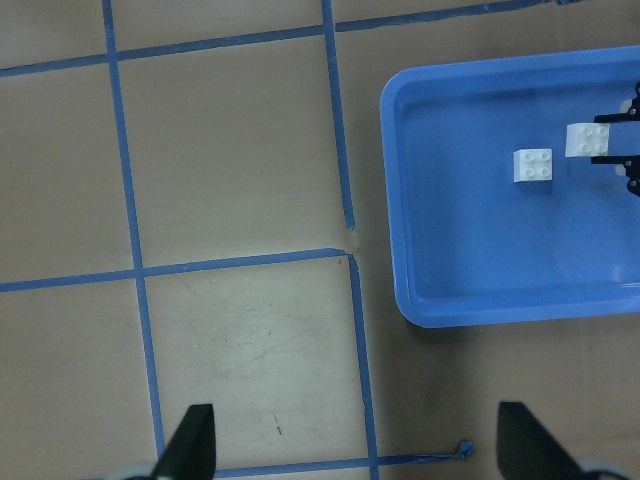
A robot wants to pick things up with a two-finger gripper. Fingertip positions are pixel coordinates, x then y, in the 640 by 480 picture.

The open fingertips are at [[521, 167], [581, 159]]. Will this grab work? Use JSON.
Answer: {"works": false, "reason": "finger_hits_object"}

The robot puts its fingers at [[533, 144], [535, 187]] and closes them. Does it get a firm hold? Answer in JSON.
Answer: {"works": true}

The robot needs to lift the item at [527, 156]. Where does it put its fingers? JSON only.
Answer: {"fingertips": [[503, 166], [555, 165]]}

